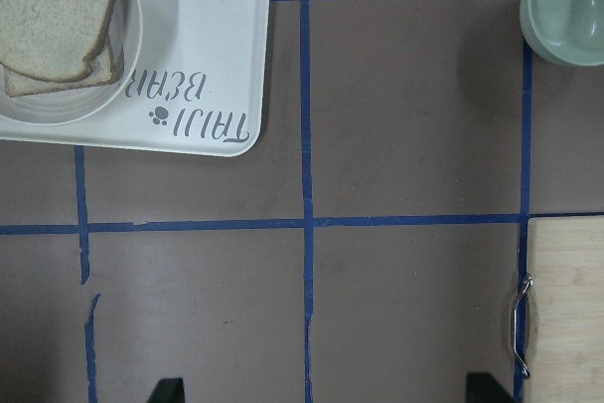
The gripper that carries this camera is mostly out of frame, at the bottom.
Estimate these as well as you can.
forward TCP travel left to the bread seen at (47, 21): 0.30 metres
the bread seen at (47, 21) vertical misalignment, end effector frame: up by 0.21 metres
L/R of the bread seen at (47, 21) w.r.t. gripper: left
